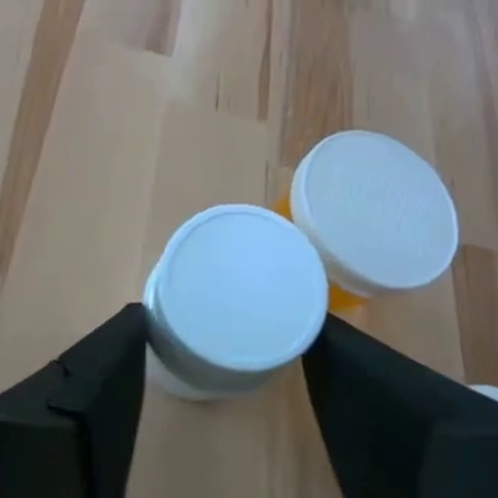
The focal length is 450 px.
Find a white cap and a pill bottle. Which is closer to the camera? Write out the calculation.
White cap: pixel (372, 205), depth ≈ 11.2 cm
Pill bottle: pixel (237, 282), depth ≈ 9.0 cm
Comparison: 9.0 < 11.2
Closer: pill bottle
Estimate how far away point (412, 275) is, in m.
0.107
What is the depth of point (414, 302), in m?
0.184
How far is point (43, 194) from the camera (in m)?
0.164
